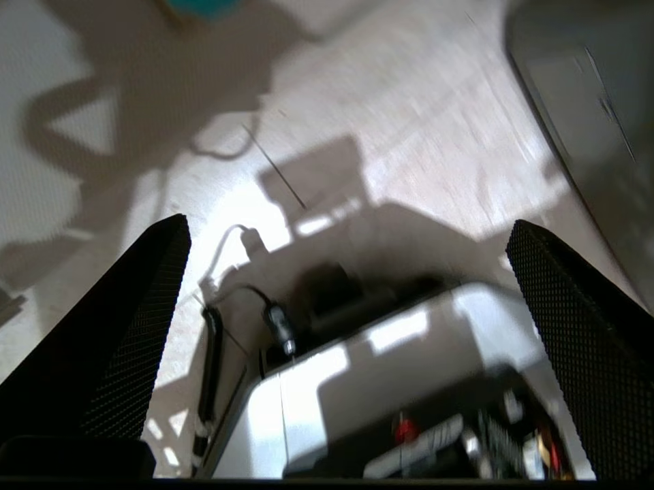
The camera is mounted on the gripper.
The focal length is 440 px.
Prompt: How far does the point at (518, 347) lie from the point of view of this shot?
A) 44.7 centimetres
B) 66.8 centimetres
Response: A)

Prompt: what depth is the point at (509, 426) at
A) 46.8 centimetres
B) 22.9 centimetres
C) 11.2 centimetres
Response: A)

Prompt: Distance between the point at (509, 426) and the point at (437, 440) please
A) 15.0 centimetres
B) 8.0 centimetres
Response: B)

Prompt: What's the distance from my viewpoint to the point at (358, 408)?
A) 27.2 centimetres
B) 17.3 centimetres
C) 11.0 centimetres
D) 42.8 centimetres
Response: D)

